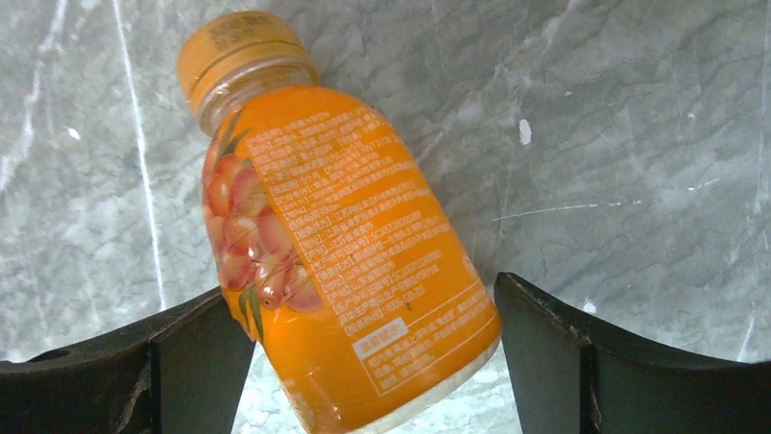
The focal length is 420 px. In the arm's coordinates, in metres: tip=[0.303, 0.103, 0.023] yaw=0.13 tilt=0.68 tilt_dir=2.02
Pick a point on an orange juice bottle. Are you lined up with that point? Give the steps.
Orange juice bottle: at (356, 293)
Where the gripper would land if it went straight down: (380, 280)
Offset right in the picture ~ 0.010 m, after correcting for the viewing angle (in raw pixels, the point is left of the landing spot)
Offset up in the picture ~ 0.017 m, after correcting for the viewing angle (in raw pixels, the point is below the landing spot)
Picture right, in the arm's axes = (cos(yaw), sin(yaw)) = (cos(0.13), sin(0.13)) = (0.992, 0.130)
Picture up, in the arm's axes = (-sin(yaw), cos(yaw)) = (-0.130, 0.992)
Move = offset right * picture right + offset up * picture up = 0.010 * (0.992, 0.130) + 0.017 * (-0.130, 0.992) = (0.008, 0.018) m
Goal = tip + move = (0.303, 0.103) + (0.008, 0.018) = (0.311, 0.121) m
Distance to move = sqrt(0.008**2 + 0.018**2) = 0.01970 m
Lined up (within 0.02 m)? 0.01970 < 0.02, so yes
